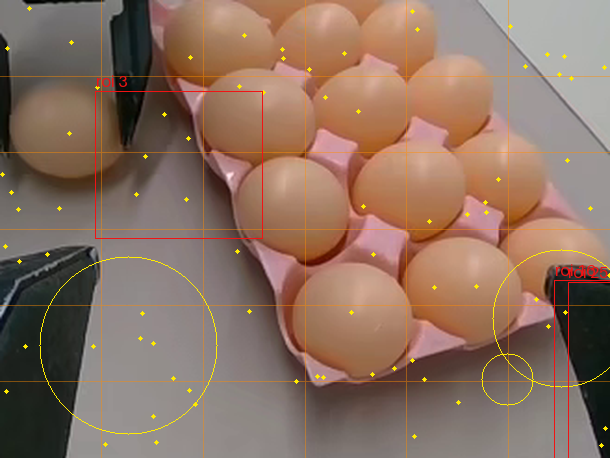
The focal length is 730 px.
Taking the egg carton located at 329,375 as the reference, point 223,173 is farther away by 4.0 cm.
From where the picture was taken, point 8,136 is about 29.1 cm away.
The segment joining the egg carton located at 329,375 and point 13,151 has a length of 16.6 cm.
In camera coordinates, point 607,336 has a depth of 8.9 cm.
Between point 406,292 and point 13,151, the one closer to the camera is point 406,292.
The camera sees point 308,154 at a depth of 28.8 cm.
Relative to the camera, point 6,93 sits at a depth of 29.3 cm.
